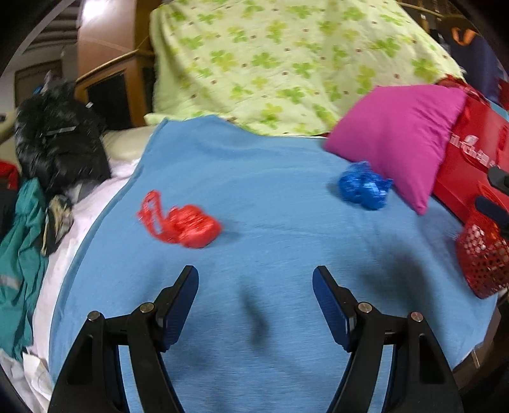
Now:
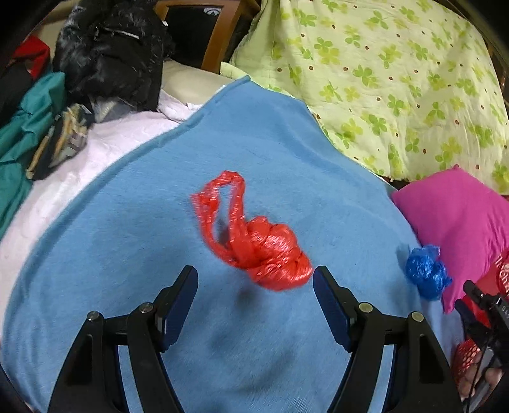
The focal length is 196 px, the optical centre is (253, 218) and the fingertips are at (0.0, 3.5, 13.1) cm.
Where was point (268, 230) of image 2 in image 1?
[179, 212]
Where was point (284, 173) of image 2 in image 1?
[207, 176]
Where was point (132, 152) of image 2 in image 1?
[103, 211]
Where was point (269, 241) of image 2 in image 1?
[181, 218]
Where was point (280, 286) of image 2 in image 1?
[198, 241]
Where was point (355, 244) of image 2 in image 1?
[274, 198]
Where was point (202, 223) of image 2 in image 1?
[147, 226]
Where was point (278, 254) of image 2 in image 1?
[189, 223]
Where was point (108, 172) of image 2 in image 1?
[93, 228]
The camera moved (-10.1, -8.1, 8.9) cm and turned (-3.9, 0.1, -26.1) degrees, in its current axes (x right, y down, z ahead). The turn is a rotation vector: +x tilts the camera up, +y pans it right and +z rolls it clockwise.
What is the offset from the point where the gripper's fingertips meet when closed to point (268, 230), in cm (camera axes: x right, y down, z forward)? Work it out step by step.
Same point in image 1: (179, 212)
Lens distortion: too large to triangulate
Depth by eye ≈ 16.8 cm
Right of the camera = (x - centre x) × depth / focal length = (268 - 253) × 16.8 / 196 = 1.3 cm
Down from the camera = (y - centre y) × depth / focal length = (230 - 218) × 16.8 / 196 = 1.0 cm
From the fingertips = (right, down, depth) - fingertips = (1.3, 1.0, 16.8) - (0.0, 3.5, 13.1) = (1.3, -2.5, 3.7) cm
Between the fingers? no
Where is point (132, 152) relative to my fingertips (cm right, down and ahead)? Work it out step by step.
Same point in image 1: (103, 211)
Lens distortion: too large to triangulate
Depth by eye ≈ 23.3 cm
Right of the camera ≈ -17.7 cm
Down from the camera ≈ -9.5 cm
From the fingertips = (right, down, depth) - fingertips = (-17.7, -9.5, 23.3) - (0.0, 3.5, 13.1) = (-17.7, -13.0, 10.2) cm
Between the fingers? no
